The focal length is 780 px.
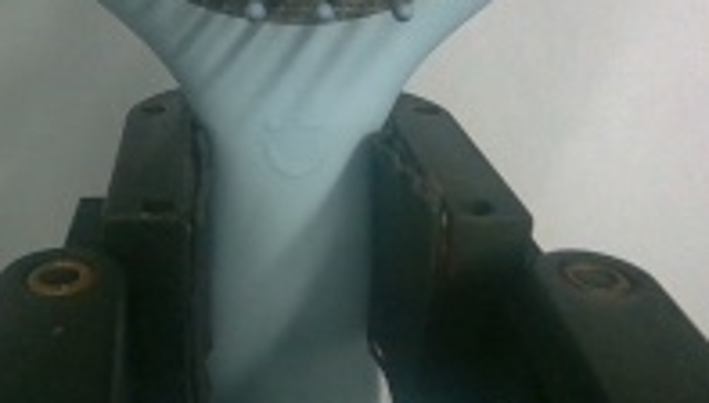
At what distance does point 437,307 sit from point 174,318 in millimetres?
25

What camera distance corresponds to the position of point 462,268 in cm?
7.5

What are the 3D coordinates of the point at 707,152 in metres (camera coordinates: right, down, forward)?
(0.076, -0.011, 0.189)

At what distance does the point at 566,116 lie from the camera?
18.4 centimetres

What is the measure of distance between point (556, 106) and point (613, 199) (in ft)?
0.077

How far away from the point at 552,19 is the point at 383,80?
110 mm

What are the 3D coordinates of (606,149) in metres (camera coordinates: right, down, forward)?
(0.054, -0.012, 0.184)

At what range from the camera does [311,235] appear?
91mm

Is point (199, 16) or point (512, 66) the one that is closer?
point (199, 16)

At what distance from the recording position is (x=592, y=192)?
0.183 m

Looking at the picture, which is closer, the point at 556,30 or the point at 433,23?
the point at 433,23

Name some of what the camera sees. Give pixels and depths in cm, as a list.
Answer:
- hairbrush (293,59): 8.2 cm

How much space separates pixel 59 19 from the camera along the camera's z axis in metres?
0.165

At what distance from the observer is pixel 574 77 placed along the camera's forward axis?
0.607 feet

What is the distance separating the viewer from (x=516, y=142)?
0.181 meters

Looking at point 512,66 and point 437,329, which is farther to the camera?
point 512,66

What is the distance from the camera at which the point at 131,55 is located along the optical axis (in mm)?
167

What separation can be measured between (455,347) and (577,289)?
12 millimetres
